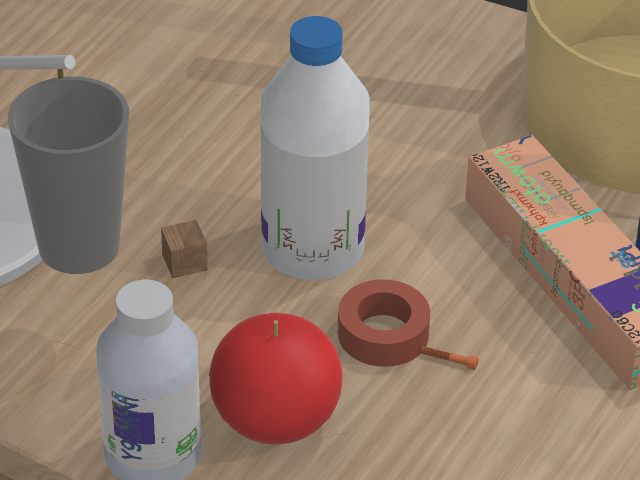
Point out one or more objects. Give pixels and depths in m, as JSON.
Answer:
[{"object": "cup", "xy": [72, 179], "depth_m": 1.220}]

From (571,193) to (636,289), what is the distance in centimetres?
9.0

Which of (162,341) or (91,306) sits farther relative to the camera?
(91,306)

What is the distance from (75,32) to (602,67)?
385 mm

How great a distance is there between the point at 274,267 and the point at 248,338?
0.145m

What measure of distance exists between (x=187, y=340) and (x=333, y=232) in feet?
0.572

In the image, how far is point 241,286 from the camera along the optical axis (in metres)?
1.370

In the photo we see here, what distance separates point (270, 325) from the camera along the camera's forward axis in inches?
49.17

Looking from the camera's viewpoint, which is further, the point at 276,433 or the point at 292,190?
the point at 292,190

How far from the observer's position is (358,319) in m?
1.324

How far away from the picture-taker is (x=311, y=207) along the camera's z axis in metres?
1.335

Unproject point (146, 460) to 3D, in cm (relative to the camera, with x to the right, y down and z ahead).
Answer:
(-9.5, 12.1, 123.6)

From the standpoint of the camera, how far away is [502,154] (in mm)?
1406

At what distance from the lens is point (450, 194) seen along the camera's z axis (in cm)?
143.5

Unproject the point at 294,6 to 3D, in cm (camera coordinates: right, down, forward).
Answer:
(-1.8, -16.4, 157.9)

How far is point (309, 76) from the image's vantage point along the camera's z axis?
1290 mm

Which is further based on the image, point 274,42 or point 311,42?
point 274,42

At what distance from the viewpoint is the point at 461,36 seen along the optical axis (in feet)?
5.106
